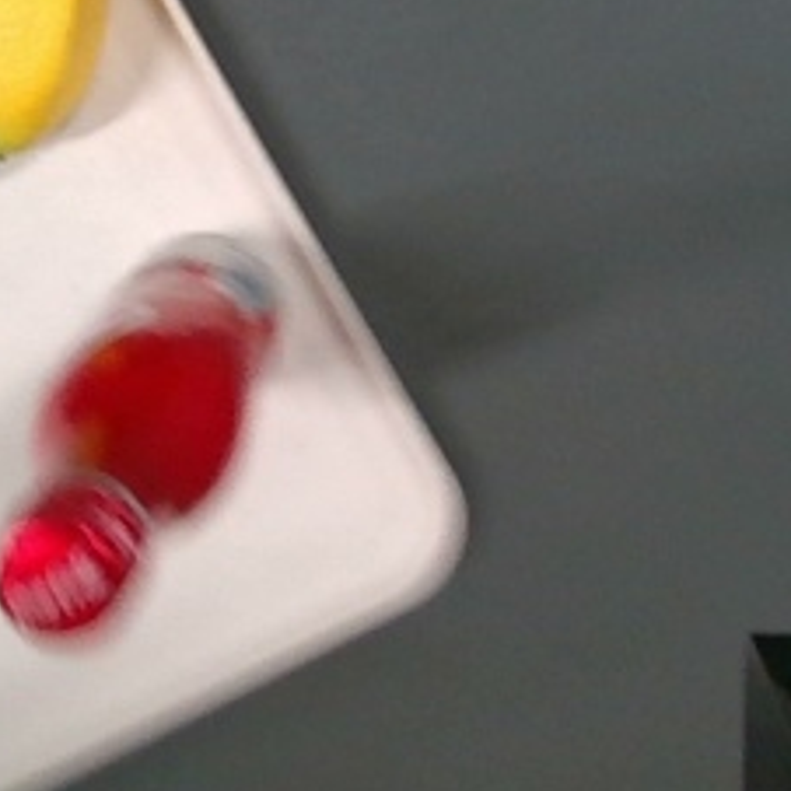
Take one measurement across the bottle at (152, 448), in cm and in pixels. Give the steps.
Physical size ≈ 4.3 cm
Edges: (54, 389), (214, 485)
Size in the image = √((214 − 54)² + (485 − 389)²) = 187 px
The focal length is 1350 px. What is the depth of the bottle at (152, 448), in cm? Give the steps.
Depth = focal length × physical size ÷ size in the image = 1350 × 4.3 ÷ 187 = 31.0 cm
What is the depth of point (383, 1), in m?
0.416
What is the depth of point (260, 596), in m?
0.448
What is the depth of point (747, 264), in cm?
43.8
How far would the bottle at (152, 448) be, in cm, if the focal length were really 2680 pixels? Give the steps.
Depth = focal length × physical size ÷ size in the image = 2680 × 4.3 ÷ 187 = 61.6 cm
